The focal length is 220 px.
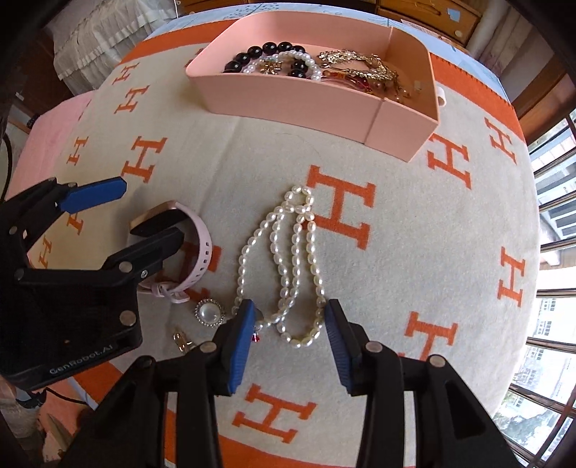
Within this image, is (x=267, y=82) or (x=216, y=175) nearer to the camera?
(x=267, y=82)

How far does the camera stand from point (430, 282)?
12.4cm

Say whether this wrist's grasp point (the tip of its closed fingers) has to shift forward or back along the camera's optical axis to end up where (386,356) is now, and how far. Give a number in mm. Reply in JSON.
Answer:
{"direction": "back", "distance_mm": 60}

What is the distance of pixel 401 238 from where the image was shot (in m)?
0.129

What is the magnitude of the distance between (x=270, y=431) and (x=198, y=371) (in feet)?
0.347

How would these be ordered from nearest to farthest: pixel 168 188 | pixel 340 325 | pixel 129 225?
pixel 340 325 < pixel 129 225 < pixel 168 188

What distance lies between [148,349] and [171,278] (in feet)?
0.209

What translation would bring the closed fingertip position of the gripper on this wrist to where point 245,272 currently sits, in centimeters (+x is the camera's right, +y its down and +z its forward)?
(-2.8, -2.2, 0.4)

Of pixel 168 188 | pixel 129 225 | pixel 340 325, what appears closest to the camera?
pixel 340 325

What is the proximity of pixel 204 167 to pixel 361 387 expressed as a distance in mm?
162

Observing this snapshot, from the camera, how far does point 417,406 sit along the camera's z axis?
2.12 inches

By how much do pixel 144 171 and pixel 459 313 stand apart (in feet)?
0.896

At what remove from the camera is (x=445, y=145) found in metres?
0.135

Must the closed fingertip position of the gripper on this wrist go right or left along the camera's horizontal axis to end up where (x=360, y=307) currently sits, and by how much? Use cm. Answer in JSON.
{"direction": "right", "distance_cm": 4.2}

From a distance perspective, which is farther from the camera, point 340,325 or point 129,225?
point 129,225

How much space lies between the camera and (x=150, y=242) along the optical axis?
10.2 centimetres

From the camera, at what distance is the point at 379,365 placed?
0.215 ft

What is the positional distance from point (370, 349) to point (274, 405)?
0.091 metres

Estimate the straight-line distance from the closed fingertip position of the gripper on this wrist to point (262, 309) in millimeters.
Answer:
17

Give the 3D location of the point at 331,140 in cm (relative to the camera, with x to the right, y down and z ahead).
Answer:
(3.0, -7.6, 14.1)

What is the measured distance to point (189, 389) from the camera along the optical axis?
0.178 feet

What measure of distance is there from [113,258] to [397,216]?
0.164 metres

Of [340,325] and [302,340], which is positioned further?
[302,340]

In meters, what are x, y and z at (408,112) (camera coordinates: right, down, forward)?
(0.066, -0.074, 0.091)

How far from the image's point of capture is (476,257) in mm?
122

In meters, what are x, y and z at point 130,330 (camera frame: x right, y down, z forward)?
(-0.061, 0.031, 0.064)

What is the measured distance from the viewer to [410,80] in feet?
0.419
